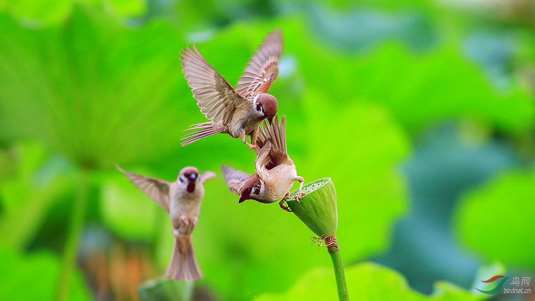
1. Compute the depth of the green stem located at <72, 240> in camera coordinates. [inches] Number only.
59.4
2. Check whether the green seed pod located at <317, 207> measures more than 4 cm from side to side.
yes
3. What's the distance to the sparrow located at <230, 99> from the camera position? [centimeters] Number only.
93.1
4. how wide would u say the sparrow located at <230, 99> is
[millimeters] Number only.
124
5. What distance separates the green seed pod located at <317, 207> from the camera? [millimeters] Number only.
906
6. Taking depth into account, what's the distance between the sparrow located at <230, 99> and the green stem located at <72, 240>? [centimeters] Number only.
71.2
